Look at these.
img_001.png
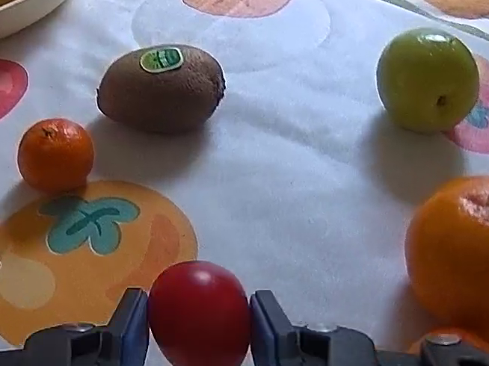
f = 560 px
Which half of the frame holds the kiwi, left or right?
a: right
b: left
b: left
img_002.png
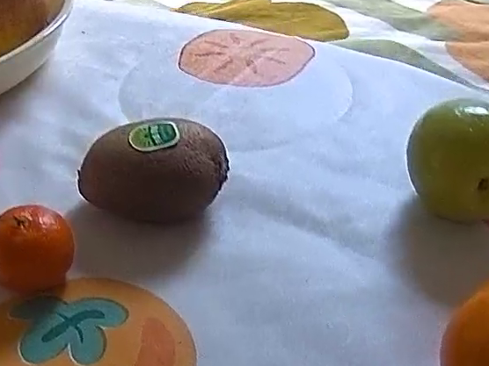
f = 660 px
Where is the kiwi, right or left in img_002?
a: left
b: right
a: left
